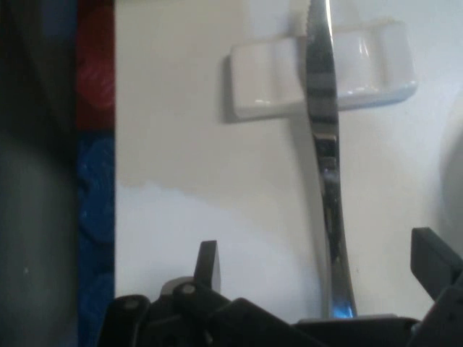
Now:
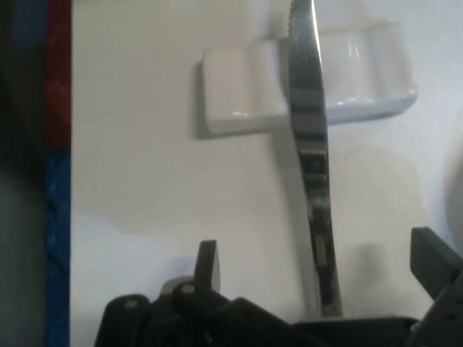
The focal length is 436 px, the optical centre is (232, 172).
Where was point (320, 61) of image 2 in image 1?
[333, 55]
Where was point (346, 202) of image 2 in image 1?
[354, 179]
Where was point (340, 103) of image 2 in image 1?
[350, 92]
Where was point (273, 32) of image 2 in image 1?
[292, 30]
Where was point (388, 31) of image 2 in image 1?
[393, 29]
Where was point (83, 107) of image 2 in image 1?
[125, 95]
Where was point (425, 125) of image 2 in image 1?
[424, 112]
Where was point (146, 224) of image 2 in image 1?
[181, 196]
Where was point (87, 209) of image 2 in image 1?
[130, 183]
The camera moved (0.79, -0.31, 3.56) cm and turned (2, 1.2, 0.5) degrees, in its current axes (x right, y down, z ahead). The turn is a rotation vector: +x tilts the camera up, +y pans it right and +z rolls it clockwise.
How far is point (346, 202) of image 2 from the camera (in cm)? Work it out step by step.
Same point in image 1: (354, 179)
Lens distortion: small
Corrected for the turn = (354, 179) rotated by (-2, -1.2, -0.5) degrees = (344, 193)
Shift in y = 193 − 202 = -9 px, too small to triangulate
Estimated depth ≈ 22.1 cm
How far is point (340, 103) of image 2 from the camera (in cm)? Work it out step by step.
Same point in image 1: (350, 92)
Lens distortion: small
Corrected for the turn = (350, 92) rotated by (-2, -1.2, -0.5) degrees = (339, 107)
Shift in y = 107 − 103 = 4 px, too small to triangulate
Estimated depth ≈ 21.1 cm
